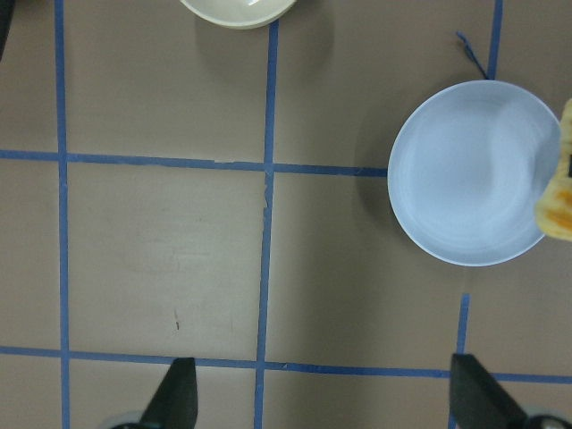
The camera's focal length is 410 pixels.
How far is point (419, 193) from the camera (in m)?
0.480
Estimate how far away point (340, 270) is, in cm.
49.6
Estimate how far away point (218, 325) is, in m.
0.506
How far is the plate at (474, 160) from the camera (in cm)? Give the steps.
Actual span ~ 20.1 cm
Edges: (453, 262), (489, 81)
Span in pixels = sqrt((489 - 453)**2 + (262 - 81)**2) = 185 px
Distance from the camera = focal length * actual span / span in pixels = 410 * 20.1 / 185 = 44.5 cm
